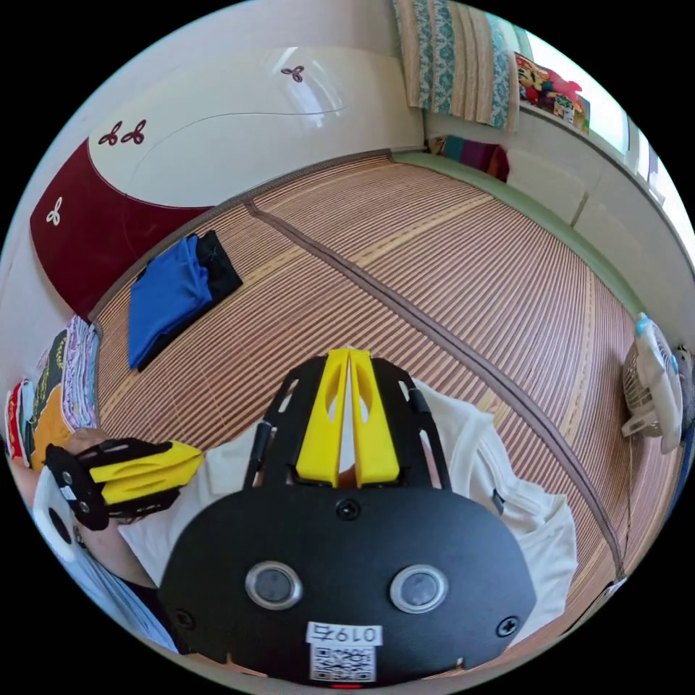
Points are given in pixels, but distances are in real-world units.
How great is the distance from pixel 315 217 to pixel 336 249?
0.595 feet

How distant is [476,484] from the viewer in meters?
0.174

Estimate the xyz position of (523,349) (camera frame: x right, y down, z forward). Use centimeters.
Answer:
(28.3, -0.5, 25.7)

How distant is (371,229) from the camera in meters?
0.438

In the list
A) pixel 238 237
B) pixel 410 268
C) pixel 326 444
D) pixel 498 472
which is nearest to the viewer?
pixel 326 444

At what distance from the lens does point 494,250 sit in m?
0.381

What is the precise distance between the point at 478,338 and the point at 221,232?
2.589 feet

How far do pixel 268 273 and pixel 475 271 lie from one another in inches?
17.16

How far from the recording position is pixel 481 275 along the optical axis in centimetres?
34.2

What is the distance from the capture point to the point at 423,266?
0.365 metres

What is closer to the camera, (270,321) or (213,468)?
(213,468)

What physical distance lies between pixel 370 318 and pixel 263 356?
179 millimetres

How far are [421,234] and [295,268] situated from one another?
0.303 metres

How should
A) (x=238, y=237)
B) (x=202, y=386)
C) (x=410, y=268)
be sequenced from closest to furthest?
(x=202, y=386), (x=410, y=268), (x=238, y=237)

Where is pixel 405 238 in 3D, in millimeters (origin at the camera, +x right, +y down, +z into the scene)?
(126, -258, 409)

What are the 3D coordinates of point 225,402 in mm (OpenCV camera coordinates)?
(-188, 76, 268)

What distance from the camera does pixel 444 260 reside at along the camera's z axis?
368mm

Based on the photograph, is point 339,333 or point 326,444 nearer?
point 326,444

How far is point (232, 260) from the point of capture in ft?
1.452

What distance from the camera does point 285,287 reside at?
37.1cm

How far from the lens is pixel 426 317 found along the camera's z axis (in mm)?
308

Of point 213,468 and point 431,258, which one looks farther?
point 431,258

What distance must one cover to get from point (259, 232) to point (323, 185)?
1.125 feet
